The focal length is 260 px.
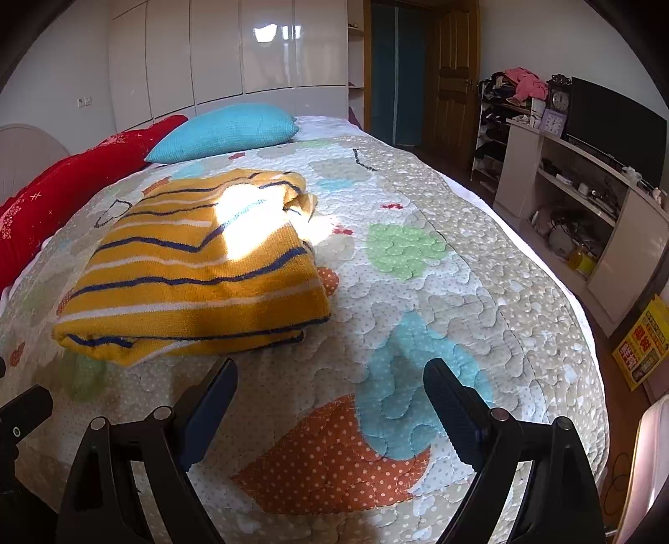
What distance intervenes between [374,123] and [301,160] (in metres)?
2.880

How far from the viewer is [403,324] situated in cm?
16.8

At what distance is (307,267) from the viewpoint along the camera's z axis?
5.52 inches

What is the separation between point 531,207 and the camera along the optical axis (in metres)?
1.167

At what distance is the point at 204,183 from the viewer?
0.225 m

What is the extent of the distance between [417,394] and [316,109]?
224.1cm

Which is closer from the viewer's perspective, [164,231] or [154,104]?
[164,231]

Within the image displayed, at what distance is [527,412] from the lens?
0.114 metres

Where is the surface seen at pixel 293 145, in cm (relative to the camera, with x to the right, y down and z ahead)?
(-8.5, -33.3, 53.0)

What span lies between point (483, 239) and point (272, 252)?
0.772 ft

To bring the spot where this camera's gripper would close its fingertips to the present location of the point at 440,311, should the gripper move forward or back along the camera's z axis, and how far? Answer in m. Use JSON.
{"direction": "forward", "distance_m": 0.047}

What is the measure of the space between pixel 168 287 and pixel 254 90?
7.131ft

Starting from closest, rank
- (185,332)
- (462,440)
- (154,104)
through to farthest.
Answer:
1. (462,440)
2. (185,332)
3. (154,104)

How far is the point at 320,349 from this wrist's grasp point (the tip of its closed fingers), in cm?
2.9

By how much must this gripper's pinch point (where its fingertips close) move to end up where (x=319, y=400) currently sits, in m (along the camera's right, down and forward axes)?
(-0.007, 0.025, 0.004)

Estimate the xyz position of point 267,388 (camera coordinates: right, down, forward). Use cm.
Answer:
(-3.7, 5.8, 13.9)

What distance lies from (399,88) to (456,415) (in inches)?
135.36

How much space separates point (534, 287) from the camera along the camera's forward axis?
18.9cm

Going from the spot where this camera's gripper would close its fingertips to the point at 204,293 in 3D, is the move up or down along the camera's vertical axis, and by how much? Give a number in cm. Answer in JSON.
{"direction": "up", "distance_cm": 3.3}

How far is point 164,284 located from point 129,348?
0.061m

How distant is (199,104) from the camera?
1.513m

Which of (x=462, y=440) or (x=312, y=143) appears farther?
(x=312, y=143)

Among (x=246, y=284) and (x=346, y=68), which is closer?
(x=246, y=284)

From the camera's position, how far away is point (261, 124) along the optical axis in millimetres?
535

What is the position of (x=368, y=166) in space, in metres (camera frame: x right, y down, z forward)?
(0.065, -0.210, 0.406)

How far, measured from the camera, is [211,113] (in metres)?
0.542

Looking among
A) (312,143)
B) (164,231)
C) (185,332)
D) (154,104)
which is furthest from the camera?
(154,104)
